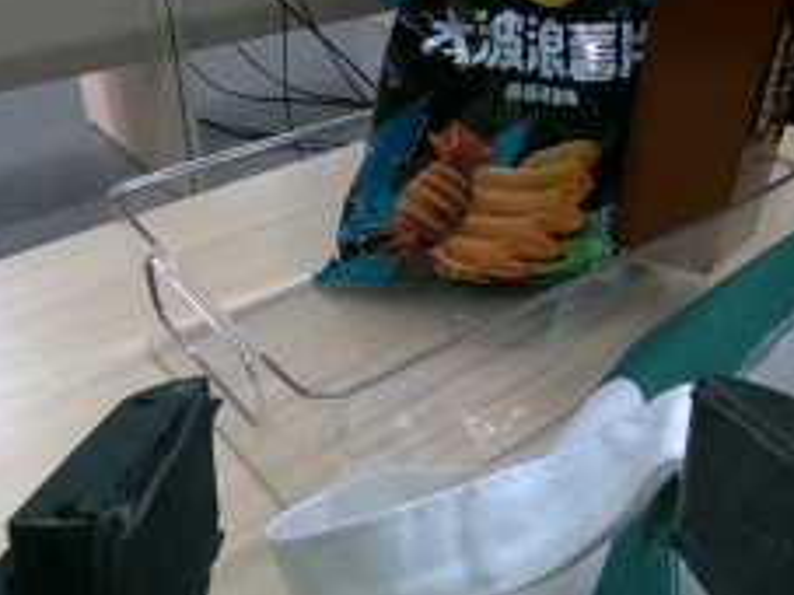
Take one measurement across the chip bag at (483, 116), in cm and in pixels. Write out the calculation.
Real size ≈ 10.5 cm
Edge pixels: (377, 105), (627, 132)
Size in the image = √((627 - 377)² + (132 - 105)²) = 251 px
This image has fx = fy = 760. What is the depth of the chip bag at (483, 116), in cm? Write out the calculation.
Depth = focal length · real size / size in the image = 760 · 10.5 / 251 = 31.8 cm
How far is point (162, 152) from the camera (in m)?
1.74
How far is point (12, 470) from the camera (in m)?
0.29
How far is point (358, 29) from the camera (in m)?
1.93
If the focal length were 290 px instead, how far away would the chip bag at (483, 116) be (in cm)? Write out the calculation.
Depth = focal length · real size / size in the image = 290 · 10.5 / 251 = 12.1 cm
